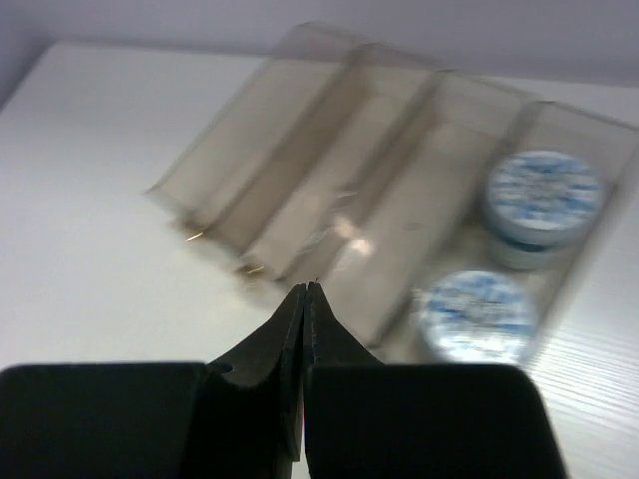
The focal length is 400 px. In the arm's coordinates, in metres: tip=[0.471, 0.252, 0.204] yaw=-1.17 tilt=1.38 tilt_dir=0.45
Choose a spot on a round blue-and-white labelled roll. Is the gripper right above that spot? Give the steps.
Round blue-and-white labelled roll: at (544, 194)
Going straight down, the gripper lands at: (373, 373)
Offset right in the image ≈ 0.125 m
Offset up in the image ≈ 0.087 m
Image right, in the arm's axes = (cos(yaw), sin(yaw)) = (cos(-1.17), sin(-1.17)) = (0.390, -0.921)
Image up, in the arm's axes = (-sin(yaw), cos(yaw)) = (0.921, 0.390)
Move = offset right · image right + offset up · image up = 0.125 · (0.390, -0.921) + 0.087 · (0.921, 0.390) = (0.129, -0.081) m
New position = tip + move = (0.471, 0.252) + (0.129, -0.081) = (0.600, 0.171) m
Distance to move = √(0.129² + (-0.081)²) = 0.152 m
Lined up (within 0.02 m)? 0.152 ≥ 0.02, so no
